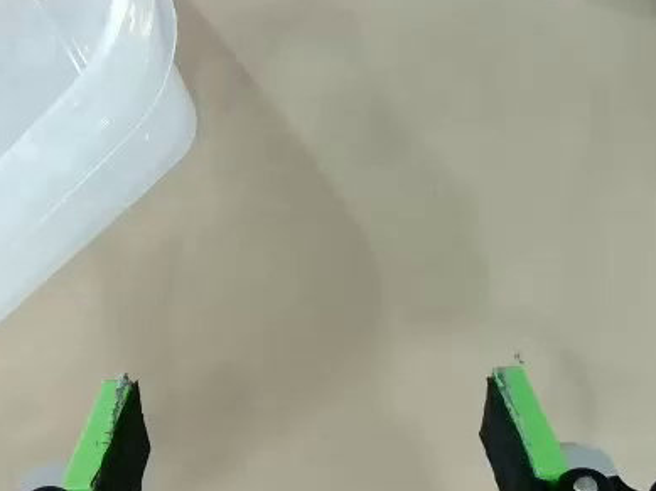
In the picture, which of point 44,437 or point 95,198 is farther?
point 44,437

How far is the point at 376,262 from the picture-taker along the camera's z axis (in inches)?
9.54

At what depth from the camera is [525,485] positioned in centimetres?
10.7

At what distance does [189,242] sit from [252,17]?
0.10 meters

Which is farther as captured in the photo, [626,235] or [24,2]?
[24,2]

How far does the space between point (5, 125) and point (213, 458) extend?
0.18m

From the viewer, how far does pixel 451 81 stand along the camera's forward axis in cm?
24.5

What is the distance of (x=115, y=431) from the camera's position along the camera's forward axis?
4.61 inches

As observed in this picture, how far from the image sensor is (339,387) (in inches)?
9.44

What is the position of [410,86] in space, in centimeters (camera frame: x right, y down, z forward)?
(3.4, -6.6, 24.6)

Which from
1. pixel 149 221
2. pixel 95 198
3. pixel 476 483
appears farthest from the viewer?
pixel 149 221

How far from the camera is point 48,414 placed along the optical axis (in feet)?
0.82

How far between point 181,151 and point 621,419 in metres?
0.21

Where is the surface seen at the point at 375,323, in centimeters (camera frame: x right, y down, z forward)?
(1.9, 3.1, 24.0)

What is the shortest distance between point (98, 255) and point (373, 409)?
0.437 ft

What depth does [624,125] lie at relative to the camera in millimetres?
237

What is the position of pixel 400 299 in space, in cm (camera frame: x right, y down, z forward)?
(2.9, 2.1, 24.0)

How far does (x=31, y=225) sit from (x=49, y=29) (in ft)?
0.46

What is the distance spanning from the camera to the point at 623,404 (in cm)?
22.8

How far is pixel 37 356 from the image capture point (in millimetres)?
252

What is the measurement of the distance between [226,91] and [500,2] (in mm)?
126

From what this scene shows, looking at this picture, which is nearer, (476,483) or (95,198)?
(95,198)

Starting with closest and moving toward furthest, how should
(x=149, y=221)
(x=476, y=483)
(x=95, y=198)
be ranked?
(x=95, y=198) → (x=476, y=483) → (x=149, y=221)
